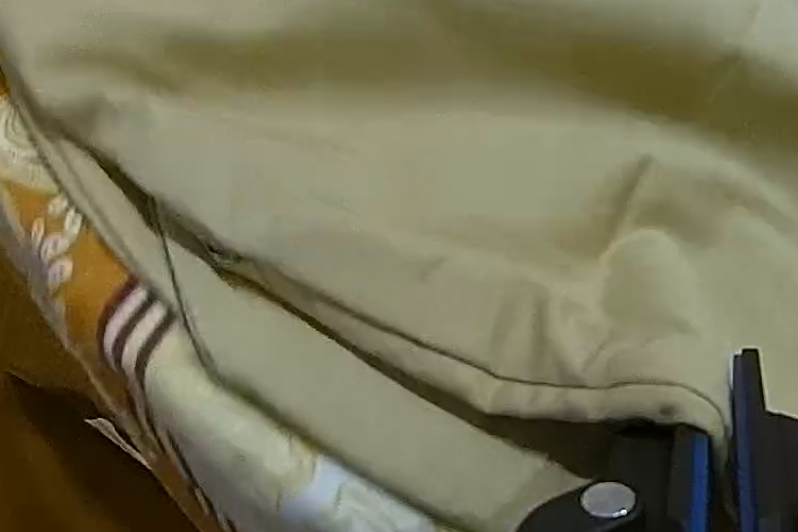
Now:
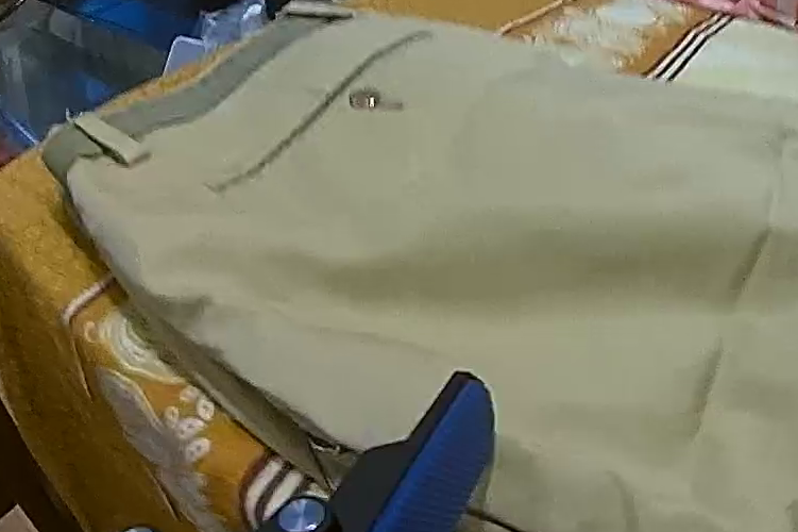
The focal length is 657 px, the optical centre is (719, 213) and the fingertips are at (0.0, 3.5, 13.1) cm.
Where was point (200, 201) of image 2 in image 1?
out of view
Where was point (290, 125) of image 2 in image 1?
out of view
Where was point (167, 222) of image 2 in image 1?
[60, 1]
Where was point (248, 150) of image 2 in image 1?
out of view
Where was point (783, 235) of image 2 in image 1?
[754, 61]
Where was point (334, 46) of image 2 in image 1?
out of view
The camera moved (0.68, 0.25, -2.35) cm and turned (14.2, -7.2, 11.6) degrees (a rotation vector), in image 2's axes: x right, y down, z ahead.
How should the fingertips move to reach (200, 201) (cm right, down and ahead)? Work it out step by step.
Same point in image 1: out of view, so can't triangulate
Depth: about 15.0 cm
Right of the camera: about -15.5 cm
Down from the camera: about -0.4 cm
Offset = (right, down, depth) - fingertips = (-15.5, -0.4, 15.0) - (0.0, 3.5, 13.1) = (-15.5, -3.9, 1.9) cm
Is that point where the fingertips would close? no
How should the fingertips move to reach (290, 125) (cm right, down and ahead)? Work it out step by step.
Same point in image 1: out of view, so can't triangulate
Depth: about 19.5 cm
Right of the camera: about -15.2 cm
Down from the camera: about -3.1 cm
Offset = (right, down, depth) - fingertips = (-15.2, -3.1, 19.5) - (0.0, 3.5, 13.1) = (-15.2, -6.6, 6.4) cm
Is that point where the fingertips would close? no
